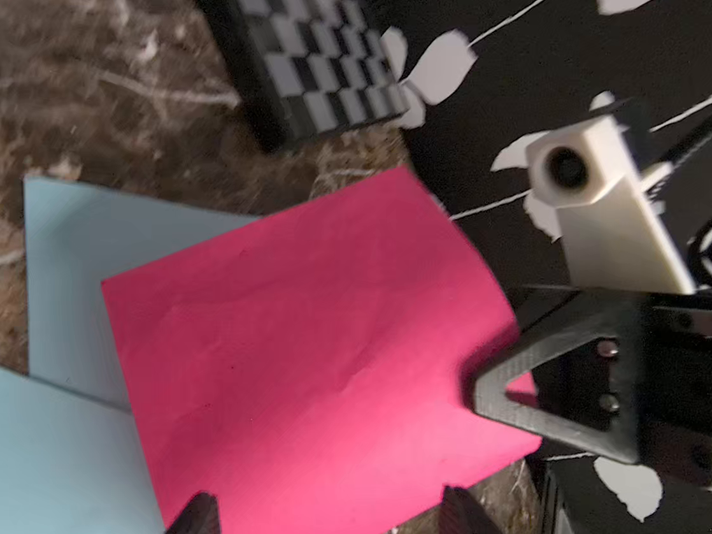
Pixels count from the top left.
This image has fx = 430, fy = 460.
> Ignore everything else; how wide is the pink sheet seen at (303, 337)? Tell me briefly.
Somewhere near 13.9 centimetres.
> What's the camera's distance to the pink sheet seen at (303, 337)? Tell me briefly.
Close to 15.6 centimetres.
